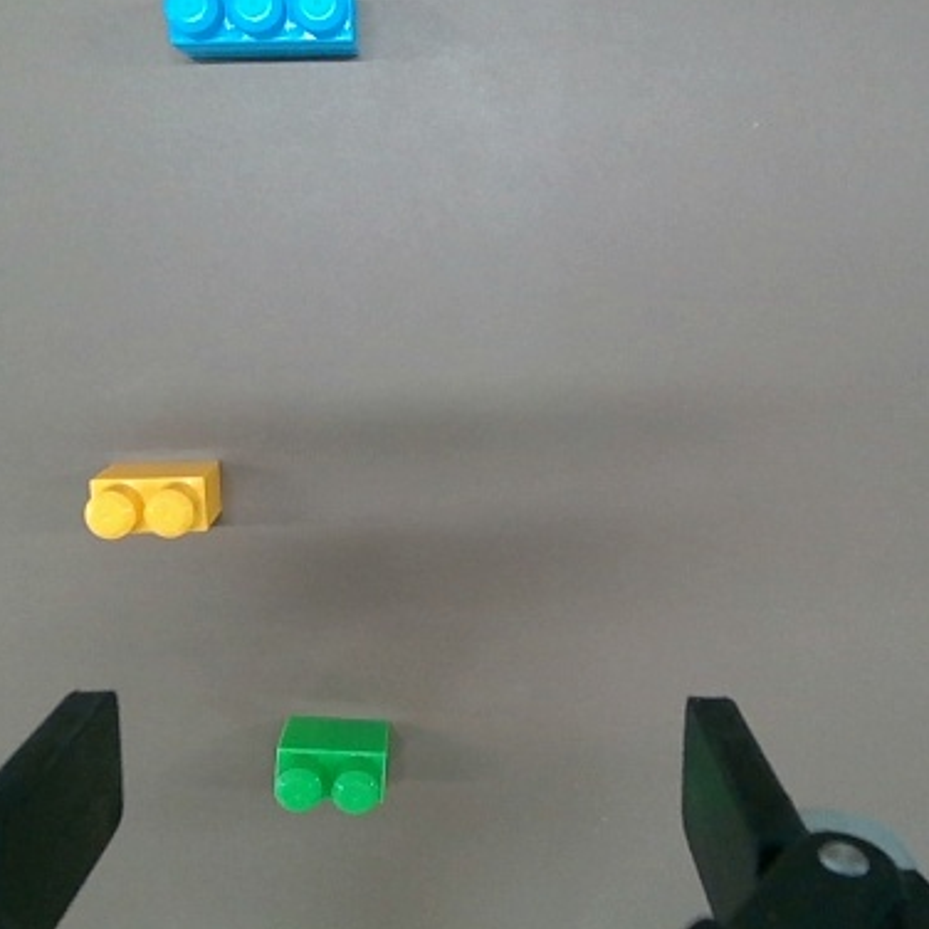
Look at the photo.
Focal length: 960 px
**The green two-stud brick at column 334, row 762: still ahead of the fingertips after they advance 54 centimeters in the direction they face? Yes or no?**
No.

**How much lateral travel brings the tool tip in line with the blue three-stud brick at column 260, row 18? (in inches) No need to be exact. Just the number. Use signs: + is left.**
4

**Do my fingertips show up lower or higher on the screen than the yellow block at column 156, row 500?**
Lower.

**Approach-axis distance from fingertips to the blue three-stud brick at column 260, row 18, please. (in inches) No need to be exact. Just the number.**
13

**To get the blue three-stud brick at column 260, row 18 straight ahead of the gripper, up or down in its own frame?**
up

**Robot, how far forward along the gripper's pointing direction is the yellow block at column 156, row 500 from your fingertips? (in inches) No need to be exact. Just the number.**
13

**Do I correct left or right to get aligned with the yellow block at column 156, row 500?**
left

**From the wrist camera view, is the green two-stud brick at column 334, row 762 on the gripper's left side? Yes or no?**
Yes.

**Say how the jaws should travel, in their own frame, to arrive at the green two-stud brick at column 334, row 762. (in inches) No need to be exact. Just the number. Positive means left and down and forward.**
(3, 8, 14)

